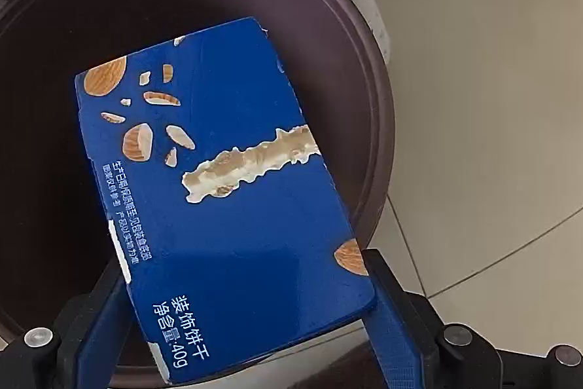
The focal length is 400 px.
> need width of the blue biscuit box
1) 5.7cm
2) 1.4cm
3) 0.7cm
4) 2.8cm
1
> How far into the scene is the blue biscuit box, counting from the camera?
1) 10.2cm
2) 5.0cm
1
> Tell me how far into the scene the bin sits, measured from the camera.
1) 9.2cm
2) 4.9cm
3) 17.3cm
3
